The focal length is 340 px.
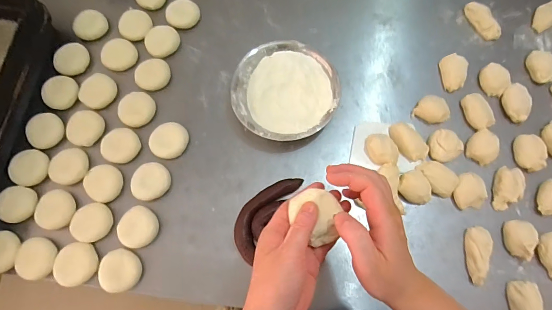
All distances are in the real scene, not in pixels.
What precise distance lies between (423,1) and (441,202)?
434 mm

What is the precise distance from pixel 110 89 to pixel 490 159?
0.710 m

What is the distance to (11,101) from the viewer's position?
602 mm

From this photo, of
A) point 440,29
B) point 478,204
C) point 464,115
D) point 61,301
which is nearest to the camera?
point 478,204

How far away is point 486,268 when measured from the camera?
0.523 metres

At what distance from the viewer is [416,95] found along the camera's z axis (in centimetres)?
64.2

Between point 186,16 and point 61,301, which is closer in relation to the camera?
point 186,16

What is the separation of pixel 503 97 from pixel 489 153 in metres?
0.125

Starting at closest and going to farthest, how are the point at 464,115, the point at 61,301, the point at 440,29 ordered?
the point at 464,115, the point at 440,29, the point at 61,301

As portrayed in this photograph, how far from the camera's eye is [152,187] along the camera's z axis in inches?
23.06

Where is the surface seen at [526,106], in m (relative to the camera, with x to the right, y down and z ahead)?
(0.459, -0.088, 0.603)

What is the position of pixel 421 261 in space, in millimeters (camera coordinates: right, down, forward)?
(246, 181, 562)

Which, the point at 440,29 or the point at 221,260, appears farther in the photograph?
the point at 440,29

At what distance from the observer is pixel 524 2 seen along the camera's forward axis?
699 millimetres

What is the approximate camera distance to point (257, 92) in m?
0.631

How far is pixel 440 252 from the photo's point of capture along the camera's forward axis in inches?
21.90

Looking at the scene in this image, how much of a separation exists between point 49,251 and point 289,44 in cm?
54.9

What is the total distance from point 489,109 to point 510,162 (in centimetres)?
10.2

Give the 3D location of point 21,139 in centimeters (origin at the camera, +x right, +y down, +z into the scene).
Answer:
(-46.3, -2.8, 63.1)

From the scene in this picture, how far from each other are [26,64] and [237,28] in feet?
1.282

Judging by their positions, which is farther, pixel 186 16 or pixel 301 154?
pixel 186 16

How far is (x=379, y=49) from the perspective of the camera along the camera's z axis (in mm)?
681

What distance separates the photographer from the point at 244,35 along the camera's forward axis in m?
0.697
